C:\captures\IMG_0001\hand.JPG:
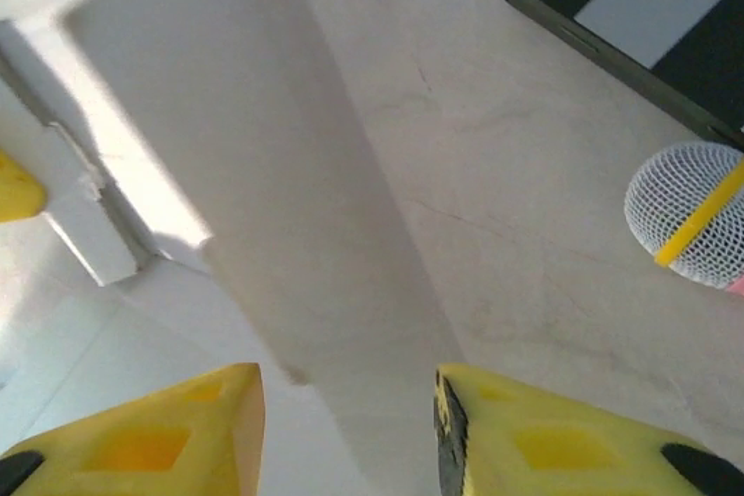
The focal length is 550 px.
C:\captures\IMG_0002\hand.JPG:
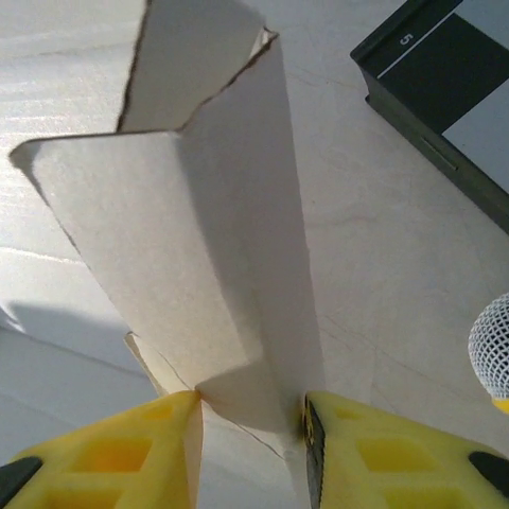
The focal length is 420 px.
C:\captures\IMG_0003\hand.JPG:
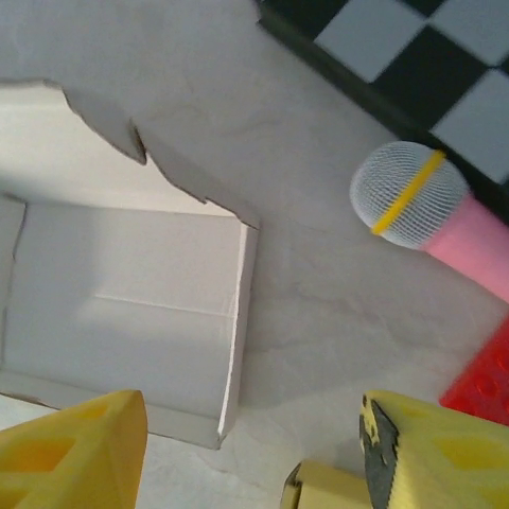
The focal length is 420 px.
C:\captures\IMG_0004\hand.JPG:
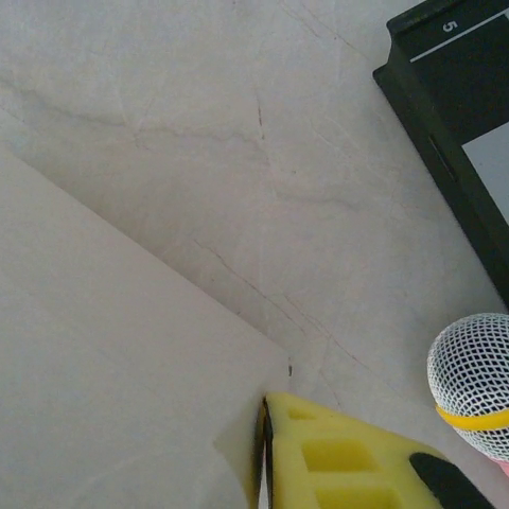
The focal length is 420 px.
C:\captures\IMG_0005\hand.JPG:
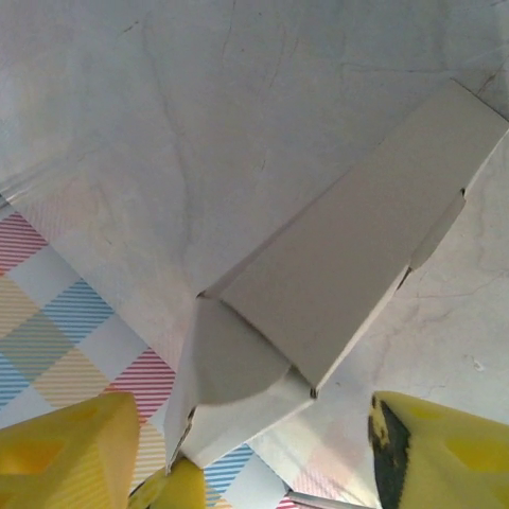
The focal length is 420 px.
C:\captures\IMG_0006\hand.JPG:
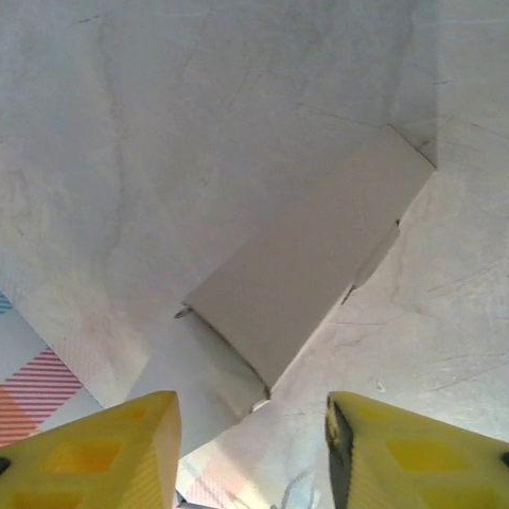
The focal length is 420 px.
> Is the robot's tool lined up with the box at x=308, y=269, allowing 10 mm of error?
no
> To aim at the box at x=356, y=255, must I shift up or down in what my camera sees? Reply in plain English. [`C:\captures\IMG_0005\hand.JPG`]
That's a move up.
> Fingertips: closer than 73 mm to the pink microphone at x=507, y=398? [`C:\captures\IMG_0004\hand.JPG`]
no
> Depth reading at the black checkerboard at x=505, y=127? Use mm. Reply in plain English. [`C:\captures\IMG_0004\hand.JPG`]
Around 159 mm.
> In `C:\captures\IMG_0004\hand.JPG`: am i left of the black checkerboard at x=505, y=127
yes
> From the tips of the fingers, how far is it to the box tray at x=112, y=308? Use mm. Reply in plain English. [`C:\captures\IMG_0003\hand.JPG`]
222 mm away.
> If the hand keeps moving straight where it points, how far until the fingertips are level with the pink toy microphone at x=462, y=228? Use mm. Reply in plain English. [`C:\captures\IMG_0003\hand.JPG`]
About 115 mm.
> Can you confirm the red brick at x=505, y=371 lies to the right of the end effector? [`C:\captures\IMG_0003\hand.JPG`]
yes
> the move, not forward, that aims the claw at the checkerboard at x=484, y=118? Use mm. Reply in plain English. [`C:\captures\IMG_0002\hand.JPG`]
The offset is 92 mm right and 49 mm up.
